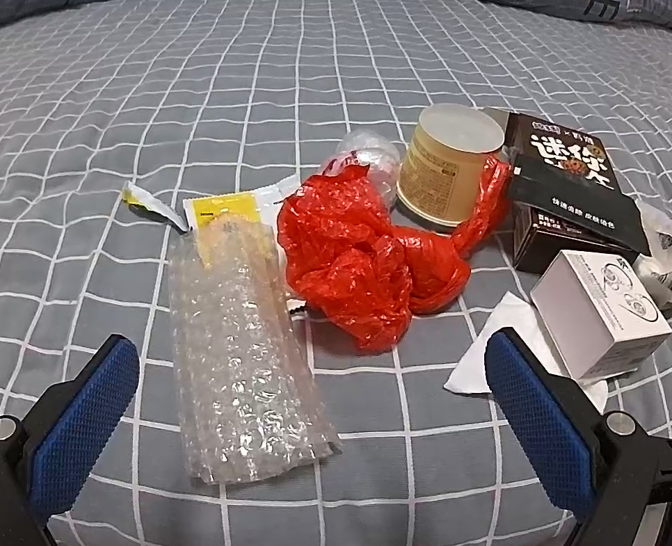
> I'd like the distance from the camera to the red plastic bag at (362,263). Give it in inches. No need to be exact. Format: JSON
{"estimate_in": 9}
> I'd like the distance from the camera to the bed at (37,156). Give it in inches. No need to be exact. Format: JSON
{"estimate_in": 13}
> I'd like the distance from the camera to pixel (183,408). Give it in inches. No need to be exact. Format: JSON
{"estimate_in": 8}
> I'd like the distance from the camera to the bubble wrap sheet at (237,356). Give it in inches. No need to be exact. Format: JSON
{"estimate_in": 9}
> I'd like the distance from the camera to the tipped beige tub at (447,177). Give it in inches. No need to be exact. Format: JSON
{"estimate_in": 11}
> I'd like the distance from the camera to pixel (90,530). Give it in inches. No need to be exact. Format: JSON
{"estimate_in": 7}
